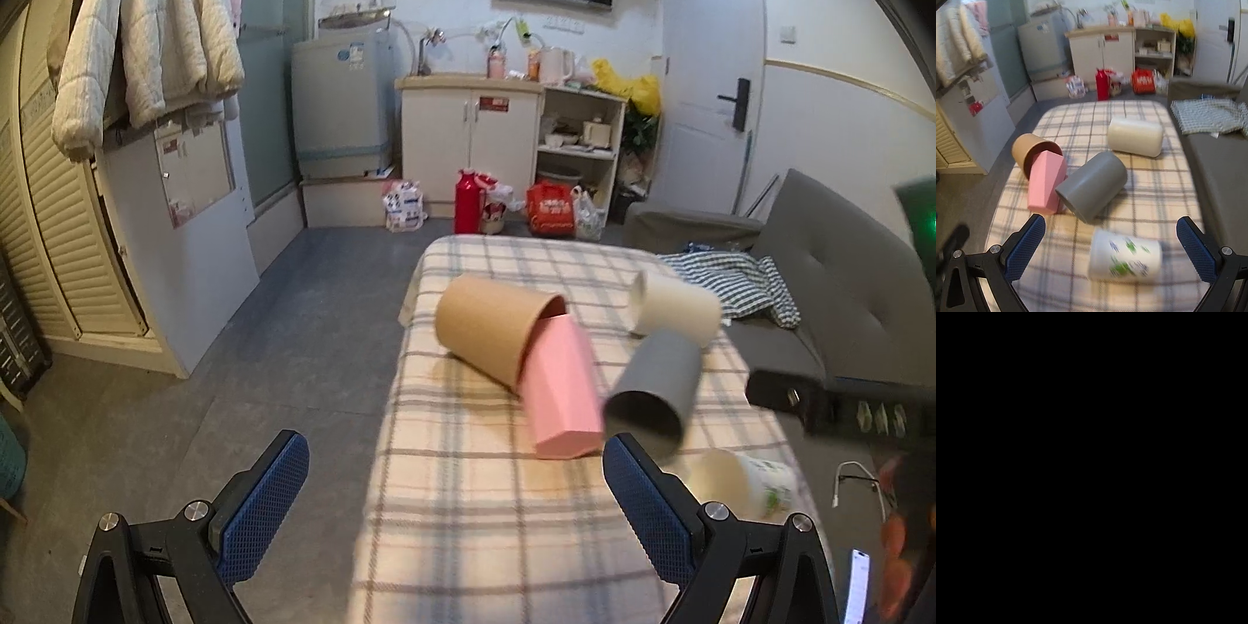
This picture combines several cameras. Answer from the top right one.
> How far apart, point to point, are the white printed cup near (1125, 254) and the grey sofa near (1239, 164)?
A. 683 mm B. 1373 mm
A
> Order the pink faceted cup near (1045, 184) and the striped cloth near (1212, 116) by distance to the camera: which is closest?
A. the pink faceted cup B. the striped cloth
A
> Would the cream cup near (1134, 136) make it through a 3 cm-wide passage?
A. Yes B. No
B
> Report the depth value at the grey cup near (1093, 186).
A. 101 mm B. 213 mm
B
